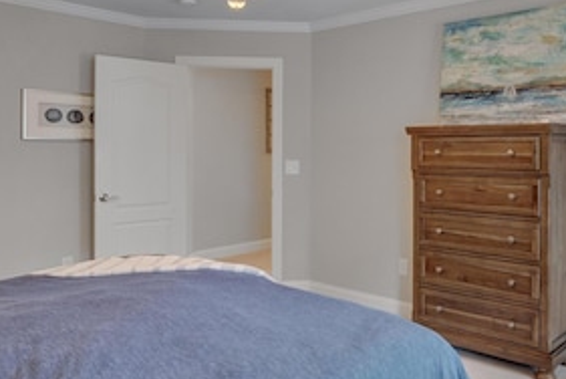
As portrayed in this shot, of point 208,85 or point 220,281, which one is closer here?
point 220,281

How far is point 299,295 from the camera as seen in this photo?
7.11 ft

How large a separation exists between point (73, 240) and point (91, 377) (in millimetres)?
3372

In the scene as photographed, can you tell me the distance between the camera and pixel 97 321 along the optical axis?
1.83 metres

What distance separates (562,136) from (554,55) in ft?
1.78

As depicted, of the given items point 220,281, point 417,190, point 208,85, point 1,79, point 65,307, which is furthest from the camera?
point 208,85

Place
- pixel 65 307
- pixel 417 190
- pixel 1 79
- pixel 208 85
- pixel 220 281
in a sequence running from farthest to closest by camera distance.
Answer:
1. pixel 208 85
2. pixel 1 79
3. pixel 417 190
4. pixel 220 281
5. pixel 65 307

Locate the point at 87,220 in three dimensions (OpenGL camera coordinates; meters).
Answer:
(-1.46, -0.23, -4.63)

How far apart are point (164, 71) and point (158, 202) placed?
1.04 meters

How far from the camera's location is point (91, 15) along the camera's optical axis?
451 cm

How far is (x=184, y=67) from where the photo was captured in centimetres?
472

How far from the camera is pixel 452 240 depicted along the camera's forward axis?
10.8ft

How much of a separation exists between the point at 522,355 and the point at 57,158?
3530 millimetres

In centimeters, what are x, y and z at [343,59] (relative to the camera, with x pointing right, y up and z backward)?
(50, 105, -444)

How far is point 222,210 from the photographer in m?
6.78

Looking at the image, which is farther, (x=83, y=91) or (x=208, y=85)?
(x=208, y=85)

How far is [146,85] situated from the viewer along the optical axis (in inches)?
179

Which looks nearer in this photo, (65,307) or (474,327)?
(65,307)

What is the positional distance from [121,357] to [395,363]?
2.39 feet

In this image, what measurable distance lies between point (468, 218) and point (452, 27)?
1372 millimetres

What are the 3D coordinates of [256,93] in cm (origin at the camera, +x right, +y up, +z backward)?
(-28, 119, -700)

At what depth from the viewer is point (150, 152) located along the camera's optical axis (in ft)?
15.1

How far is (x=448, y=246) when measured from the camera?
3.31 metres
